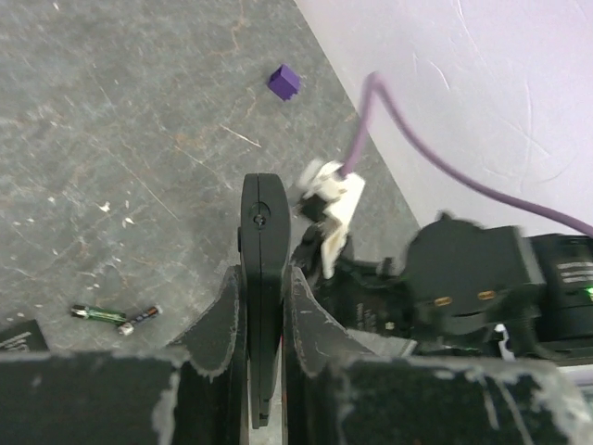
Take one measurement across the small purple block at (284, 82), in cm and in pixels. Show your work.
Actual size ≈ 4.6 cm
Endpoints: (274, 72), (295, 93)
Size in pixels = √((295 - 274)² + (93 - 72)²) = 30 px
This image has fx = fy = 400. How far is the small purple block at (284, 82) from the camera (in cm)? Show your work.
Distance from the camera = focal length × actual size / size in pixels = 400 × 4.6 / 30 = 61.3 cm
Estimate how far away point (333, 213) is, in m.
0.268
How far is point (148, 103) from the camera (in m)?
0.457
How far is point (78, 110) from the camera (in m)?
0.394
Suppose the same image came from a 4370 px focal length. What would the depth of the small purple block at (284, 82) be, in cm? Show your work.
Distance from the camera = focal length × actual size / size in pixels = 4370 × 4.6 / 30 = 670.1 cm
